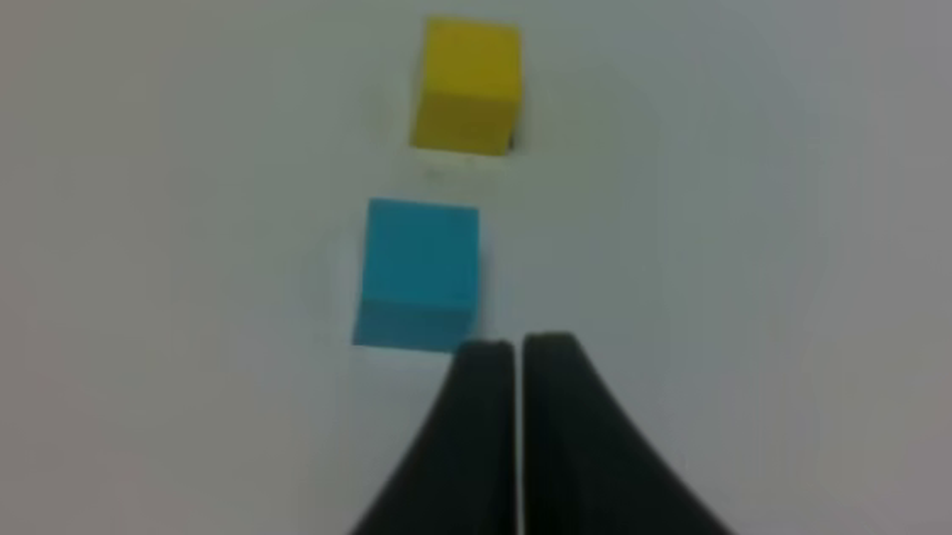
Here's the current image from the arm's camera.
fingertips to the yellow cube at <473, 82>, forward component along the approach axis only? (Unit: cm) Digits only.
28.4

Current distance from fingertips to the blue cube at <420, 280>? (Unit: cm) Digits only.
23.7

